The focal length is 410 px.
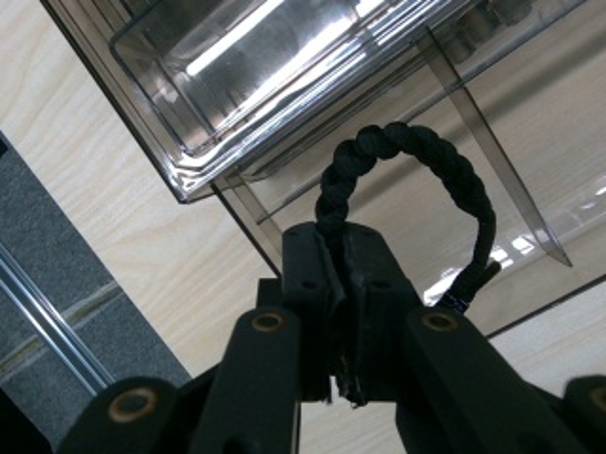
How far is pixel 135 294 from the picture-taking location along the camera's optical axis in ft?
0.773

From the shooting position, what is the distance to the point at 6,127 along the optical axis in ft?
0.740

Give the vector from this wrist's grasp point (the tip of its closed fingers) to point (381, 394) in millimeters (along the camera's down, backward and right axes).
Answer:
(25, 33, 8)

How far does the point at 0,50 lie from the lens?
21.8 centimetres

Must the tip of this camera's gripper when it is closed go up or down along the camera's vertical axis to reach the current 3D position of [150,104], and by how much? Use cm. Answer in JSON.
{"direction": "up", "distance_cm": 4.1}

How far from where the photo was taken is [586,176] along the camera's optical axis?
0.646ft

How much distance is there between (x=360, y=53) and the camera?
0.344ft

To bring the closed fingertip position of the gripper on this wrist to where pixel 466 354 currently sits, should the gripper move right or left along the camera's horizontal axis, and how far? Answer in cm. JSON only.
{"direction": "right", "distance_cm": 1.8}

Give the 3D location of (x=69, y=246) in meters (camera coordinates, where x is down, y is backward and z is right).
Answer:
(0.041, -0.842, -0.486)

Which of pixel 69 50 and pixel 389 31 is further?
pixel 69 50

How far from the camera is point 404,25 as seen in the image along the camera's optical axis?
0.103 metres

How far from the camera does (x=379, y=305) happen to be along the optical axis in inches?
3.07

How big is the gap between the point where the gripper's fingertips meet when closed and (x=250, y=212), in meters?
0.031

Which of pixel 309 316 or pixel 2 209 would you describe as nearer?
pixel 309 316

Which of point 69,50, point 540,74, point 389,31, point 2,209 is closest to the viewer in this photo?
point 389,31

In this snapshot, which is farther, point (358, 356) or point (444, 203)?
point (444, 203)

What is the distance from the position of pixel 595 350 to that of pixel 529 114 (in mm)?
126

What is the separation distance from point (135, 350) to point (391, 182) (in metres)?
0.832

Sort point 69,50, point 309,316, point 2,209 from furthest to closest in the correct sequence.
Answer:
point 2,209, point 69,50, point 309,316

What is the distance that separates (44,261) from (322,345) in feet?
3.124

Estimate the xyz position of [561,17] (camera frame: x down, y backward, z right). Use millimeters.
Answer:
(-95, -186, 117)

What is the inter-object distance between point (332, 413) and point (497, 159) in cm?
16.4

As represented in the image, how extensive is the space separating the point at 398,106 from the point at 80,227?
0.186 m

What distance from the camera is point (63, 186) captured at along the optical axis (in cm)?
22.8

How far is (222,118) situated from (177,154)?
1.6 centimetres

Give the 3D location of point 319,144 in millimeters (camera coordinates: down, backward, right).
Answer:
(-42, -208, 8)

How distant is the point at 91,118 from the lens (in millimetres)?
220
